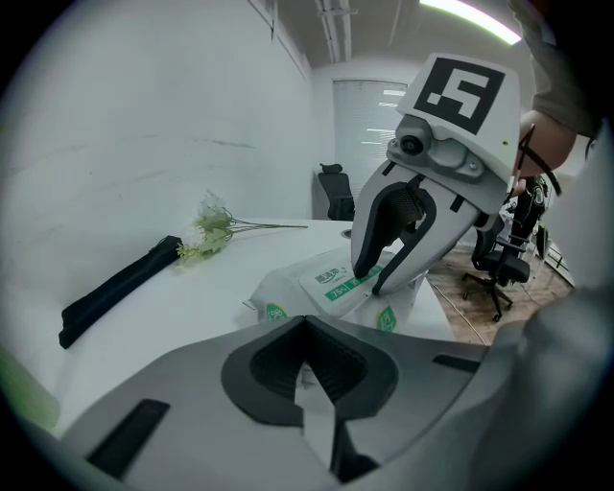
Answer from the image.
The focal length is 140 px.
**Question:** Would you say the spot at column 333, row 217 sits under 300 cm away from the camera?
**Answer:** Yep

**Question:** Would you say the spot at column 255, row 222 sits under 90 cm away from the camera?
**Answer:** Yep

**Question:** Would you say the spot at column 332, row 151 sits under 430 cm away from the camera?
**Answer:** Yep

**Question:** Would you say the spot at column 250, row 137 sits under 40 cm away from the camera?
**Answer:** Nope

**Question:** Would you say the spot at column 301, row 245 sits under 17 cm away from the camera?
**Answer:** Nope

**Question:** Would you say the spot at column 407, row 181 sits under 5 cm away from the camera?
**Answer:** Nope

